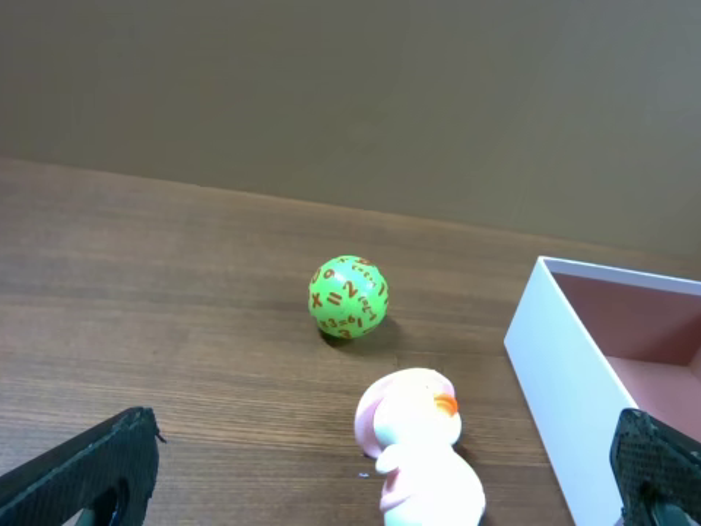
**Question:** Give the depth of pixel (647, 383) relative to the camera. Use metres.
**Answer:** In this image, the depth of pixel (647, 383) is roughly 0.394 m.

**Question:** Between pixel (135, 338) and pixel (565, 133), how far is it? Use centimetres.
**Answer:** The Euclidean distance from pixel (565, 133) to pixel (135, 338) measures 52.1 cm.

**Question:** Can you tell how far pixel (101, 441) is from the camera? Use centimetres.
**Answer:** The distance from the camera to pixel (101, 441) is 8.1 cm.

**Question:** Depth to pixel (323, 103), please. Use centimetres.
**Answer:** Looking through the camera, pixel (323, 103) is about 54.8 cm away.

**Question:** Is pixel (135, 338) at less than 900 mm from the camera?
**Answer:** yes

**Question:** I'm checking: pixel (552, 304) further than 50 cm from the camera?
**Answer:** no

